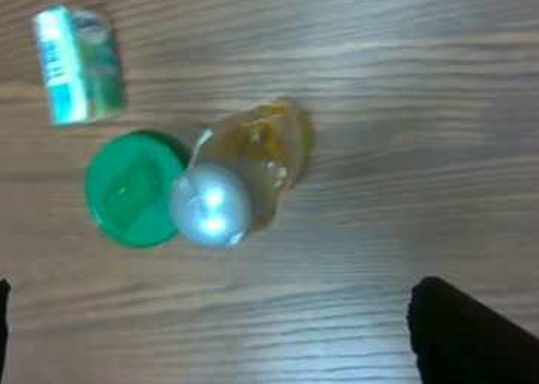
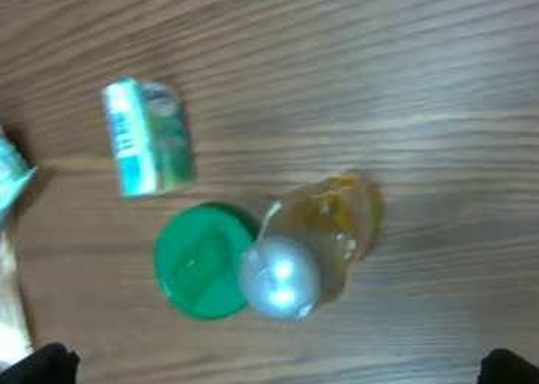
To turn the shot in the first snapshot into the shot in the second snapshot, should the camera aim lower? no
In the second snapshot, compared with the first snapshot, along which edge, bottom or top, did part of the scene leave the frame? bottom
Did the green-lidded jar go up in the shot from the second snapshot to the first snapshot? yes
